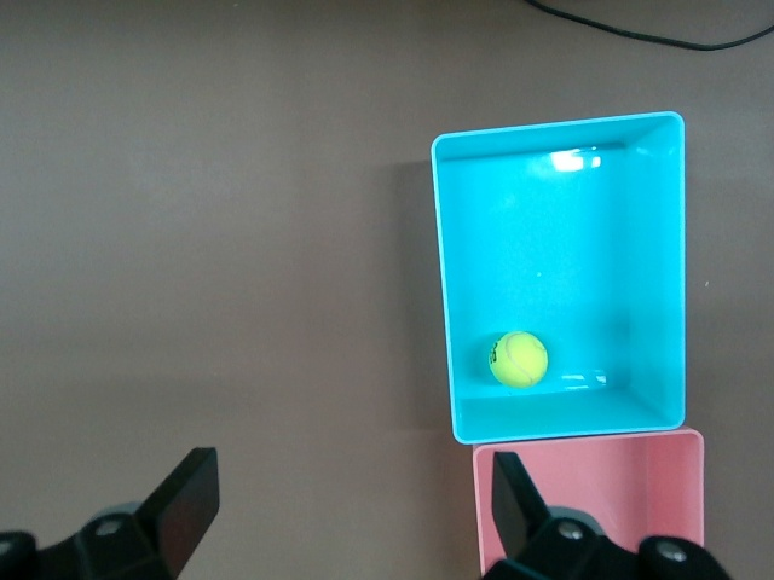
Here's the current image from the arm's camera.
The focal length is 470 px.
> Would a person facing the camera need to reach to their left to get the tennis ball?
Yes.
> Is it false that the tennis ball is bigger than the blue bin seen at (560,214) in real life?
Yes.
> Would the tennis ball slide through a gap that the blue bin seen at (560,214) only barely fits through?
Yes.
